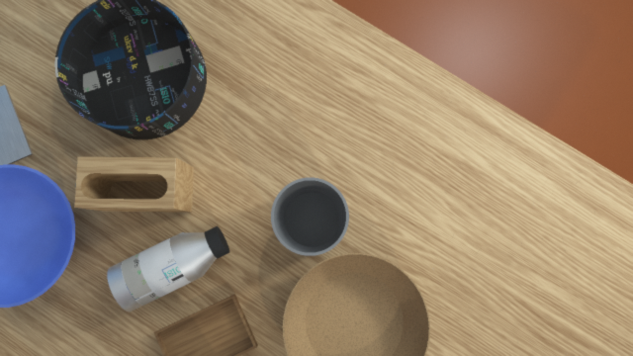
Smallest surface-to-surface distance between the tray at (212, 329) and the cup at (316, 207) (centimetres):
7.8
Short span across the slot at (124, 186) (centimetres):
2.4
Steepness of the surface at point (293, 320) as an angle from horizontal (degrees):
56
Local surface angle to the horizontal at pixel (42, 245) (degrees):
0
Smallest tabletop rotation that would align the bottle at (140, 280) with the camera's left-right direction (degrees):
26
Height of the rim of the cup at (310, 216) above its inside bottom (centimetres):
8.0
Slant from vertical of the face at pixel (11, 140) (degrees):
90
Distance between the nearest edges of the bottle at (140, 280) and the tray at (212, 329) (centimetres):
3.0
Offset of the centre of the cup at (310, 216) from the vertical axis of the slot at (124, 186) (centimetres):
17.6
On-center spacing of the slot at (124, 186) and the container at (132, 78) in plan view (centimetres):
12.5
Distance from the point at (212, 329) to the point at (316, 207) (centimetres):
16.5
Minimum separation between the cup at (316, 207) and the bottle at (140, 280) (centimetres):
5.5
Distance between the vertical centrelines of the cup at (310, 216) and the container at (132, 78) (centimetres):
23.8
